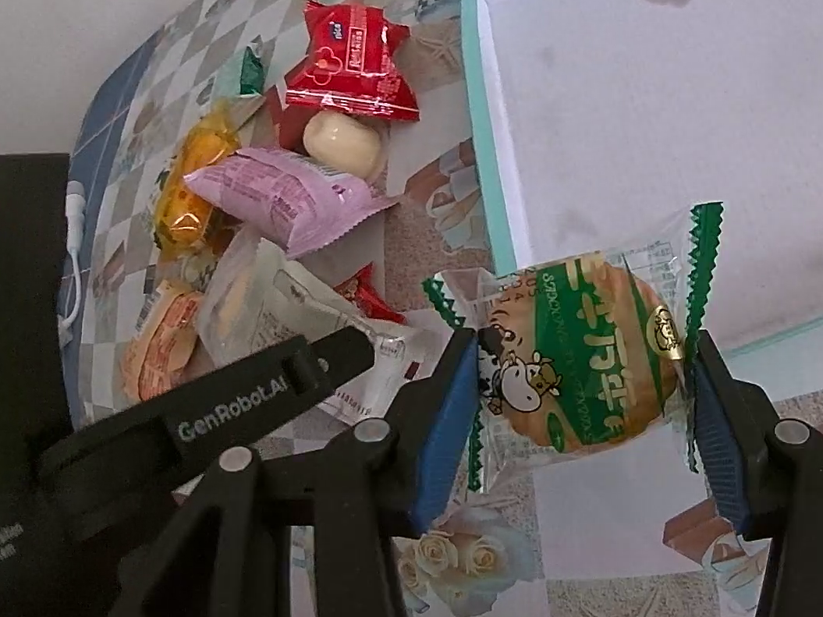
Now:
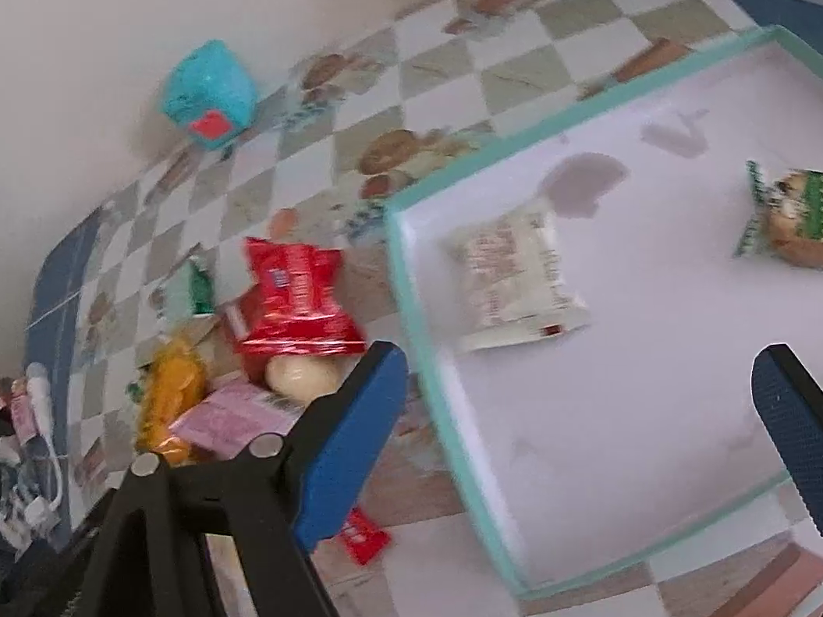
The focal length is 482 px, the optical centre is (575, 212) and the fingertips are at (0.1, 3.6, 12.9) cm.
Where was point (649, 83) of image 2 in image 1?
out of view
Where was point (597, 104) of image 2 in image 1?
out of view
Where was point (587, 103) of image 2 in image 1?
out of view
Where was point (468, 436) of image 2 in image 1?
[511, 205]
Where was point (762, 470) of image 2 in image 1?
out of view
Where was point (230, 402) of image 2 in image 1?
[255, 153]
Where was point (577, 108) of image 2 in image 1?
out of view
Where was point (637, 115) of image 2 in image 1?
out of view
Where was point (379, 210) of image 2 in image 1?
out of view
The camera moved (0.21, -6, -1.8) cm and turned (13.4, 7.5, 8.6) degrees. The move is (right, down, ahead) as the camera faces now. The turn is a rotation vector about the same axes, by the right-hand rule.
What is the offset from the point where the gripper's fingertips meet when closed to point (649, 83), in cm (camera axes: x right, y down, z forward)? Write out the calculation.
Match in image 1: out of view, so can't triangulate
Depth ≈ 29.8 cm
Right of the camera ≈ 4.7 cm
Down from the camera ≈ -8.3 cm
Offset = (right, down, depth) − fingertips = (4.7, -8.3, 29.8) − (0.1, 3.6, 12.9) = (4.6, -11.9, 16.9) cm
Between the fingers? no
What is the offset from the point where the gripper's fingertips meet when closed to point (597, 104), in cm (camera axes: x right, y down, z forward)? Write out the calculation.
Match in image 1: out of view, so can't triangulate
Depth ≈ 29.4 cm
Right of the camera ≈ 1.4 cm
Down from the camera ≈ -6.8 cm
Offset = (right, down, depth) − fingertips = (1.4, -6.8, 29.4) − (0.1, 3.6, 12.9) = (1.3, -10.4, 16.5) cm
Between the fingers? no
